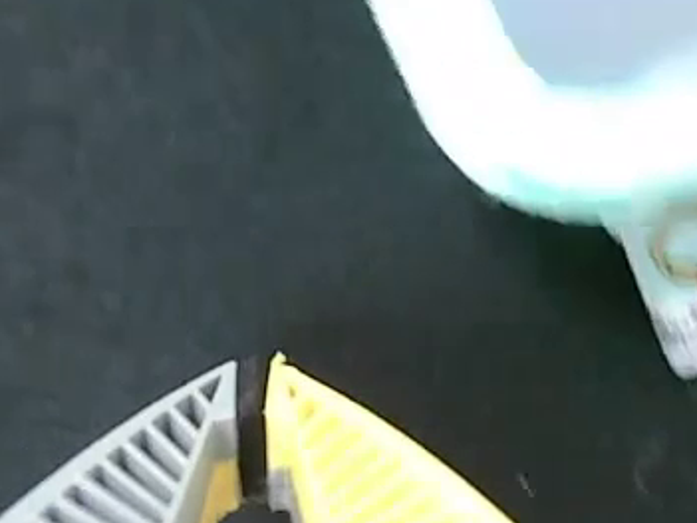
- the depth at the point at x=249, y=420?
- ~0.124 meters
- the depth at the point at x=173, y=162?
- ~0.149 meters
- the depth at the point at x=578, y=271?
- ~0.150 meters
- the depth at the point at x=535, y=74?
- ~0.154 meters
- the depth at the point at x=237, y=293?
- ~0.147 meters
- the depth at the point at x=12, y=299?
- ~0.145 meters
